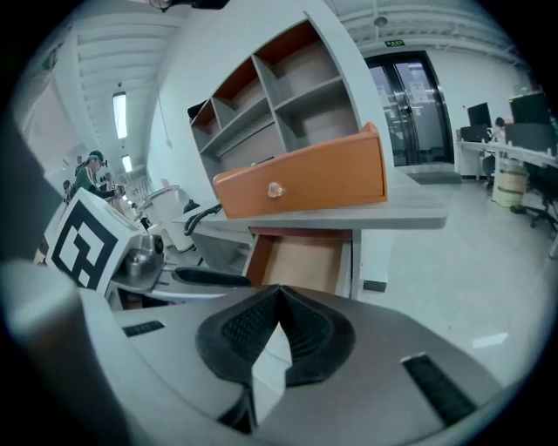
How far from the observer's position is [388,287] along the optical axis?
2.008 ft

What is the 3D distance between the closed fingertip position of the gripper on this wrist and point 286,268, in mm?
179

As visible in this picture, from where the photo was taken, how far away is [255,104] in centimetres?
40.2

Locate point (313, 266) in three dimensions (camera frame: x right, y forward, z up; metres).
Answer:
(0.066, 0.244, -0.091)

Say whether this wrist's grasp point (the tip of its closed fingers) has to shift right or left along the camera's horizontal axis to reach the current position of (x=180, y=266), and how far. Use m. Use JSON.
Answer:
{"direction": "left", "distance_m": 0.109}

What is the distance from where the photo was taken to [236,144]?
0.69 m

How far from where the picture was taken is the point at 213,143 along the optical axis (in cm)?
64.9

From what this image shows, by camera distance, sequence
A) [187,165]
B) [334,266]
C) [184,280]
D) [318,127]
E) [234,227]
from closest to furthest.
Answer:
[184,280] < [334,266] < [234,227] < [318,127] < [187,165]

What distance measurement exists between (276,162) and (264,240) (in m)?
0.19

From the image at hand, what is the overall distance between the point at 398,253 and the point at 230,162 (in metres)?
1.26

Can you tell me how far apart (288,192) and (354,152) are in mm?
85

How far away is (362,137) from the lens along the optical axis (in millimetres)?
99

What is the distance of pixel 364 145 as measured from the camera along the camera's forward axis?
10.1 cm

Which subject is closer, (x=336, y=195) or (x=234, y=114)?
(x=336, y=195)

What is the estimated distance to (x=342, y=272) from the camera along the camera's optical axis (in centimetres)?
16.2

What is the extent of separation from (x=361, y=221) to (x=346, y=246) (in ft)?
0.28

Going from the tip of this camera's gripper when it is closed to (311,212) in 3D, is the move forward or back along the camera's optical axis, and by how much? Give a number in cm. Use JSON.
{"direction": "forward", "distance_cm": 4.2}

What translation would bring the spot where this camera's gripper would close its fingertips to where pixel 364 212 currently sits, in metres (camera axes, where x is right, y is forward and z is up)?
(0.085, 0.003, 0.060)

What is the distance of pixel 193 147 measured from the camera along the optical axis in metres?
0.95

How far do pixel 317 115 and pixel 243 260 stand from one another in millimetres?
959

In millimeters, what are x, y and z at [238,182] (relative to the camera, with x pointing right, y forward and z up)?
(-63, 189, 56)

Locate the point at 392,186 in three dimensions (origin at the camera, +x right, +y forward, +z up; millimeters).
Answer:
(154, 143, 45)

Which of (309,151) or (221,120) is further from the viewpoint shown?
(221,120)

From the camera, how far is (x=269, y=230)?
0.820 feet

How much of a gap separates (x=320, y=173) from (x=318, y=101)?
455 mm

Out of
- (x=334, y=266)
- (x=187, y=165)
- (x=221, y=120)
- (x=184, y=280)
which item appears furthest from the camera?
(x=187, y=165)

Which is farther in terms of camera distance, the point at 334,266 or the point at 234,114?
the point at 234,114
